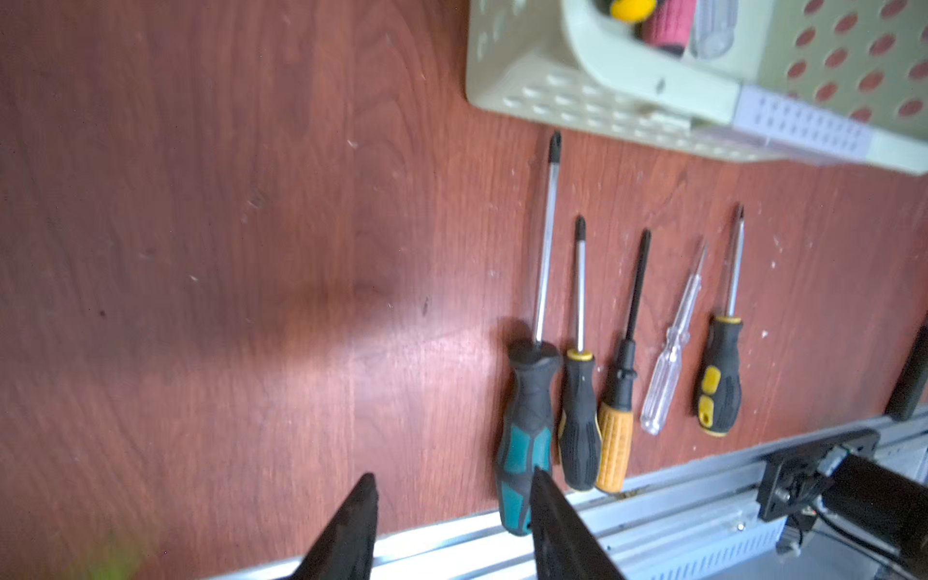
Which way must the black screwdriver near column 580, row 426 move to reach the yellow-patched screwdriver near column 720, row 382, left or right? Right.
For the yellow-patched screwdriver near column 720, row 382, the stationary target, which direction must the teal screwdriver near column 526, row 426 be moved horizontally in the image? Right.
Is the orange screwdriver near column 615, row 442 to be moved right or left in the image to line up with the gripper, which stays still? Left.
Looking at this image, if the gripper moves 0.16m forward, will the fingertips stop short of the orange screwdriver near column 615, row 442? No.
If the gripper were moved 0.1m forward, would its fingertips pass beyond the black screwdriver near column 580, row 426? Yes.
